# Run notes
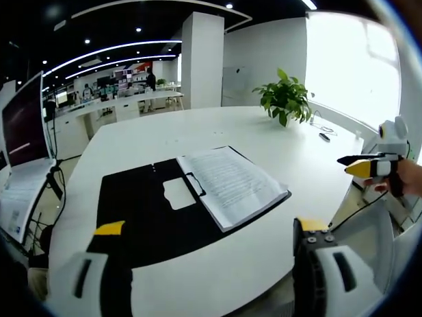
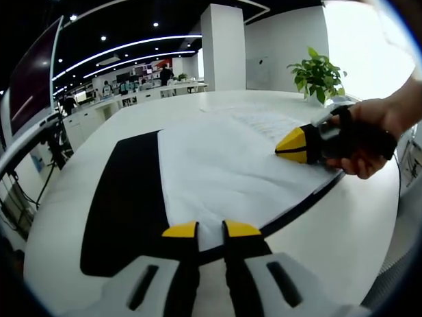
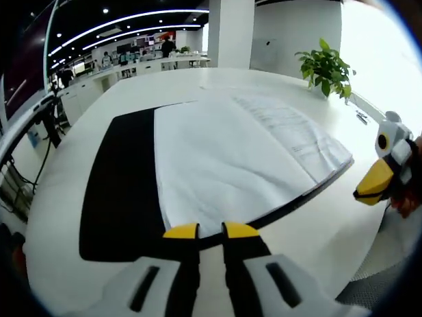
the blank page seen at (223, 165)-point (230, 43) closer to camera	the blank page seen at (223, 165)
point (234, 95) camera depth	15.9 inches
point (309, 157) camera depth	7.3 inches
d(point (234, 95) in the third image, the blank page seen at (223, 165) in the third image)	12.0 inches
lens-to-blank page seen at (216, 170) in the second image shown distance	7.4 inches
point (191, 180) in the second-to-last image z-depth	7.0 inches
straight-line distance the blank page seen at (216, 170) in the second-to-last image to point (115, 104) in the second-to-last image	135.8 inches
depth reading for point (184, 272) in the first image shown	7.3 inches
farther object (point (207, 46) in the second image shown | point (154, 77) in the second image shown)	point (154, 77) in the second image shown
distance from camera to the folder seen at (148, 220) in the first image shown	10.8 inches
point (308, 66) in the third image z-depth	22.4 inches
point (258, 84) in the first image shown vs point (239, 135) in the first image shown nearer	point (239, 135) in the first image shown
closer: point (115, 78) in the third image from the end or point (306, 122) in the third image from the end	point (306, 122) in the third image from the end
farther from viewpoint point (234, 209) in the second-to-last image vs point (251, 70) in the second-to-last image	point (251, 70) in the second-to-last image
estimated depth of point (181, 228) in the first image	10.5 inches
